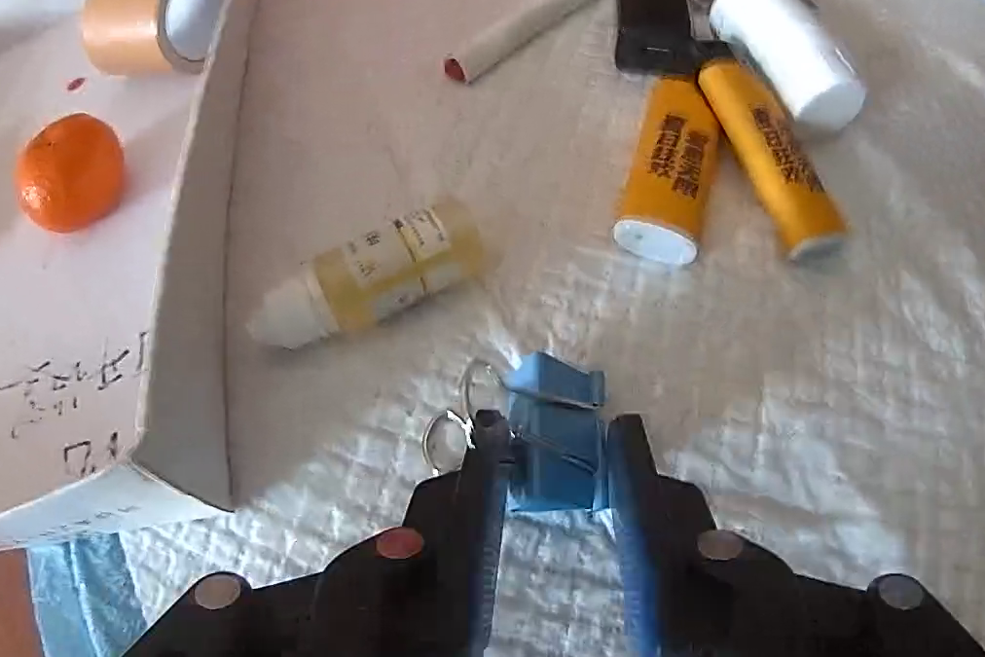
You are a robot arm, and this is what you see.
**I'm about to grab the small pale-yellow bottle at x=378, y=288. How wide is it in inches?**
0.8

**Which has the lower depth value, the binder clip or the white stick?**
binder clip

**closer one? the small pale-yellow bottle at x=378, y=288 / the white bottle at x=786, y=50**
small pale-yellow bottle

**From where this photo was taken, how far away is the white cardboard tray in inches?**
5.2

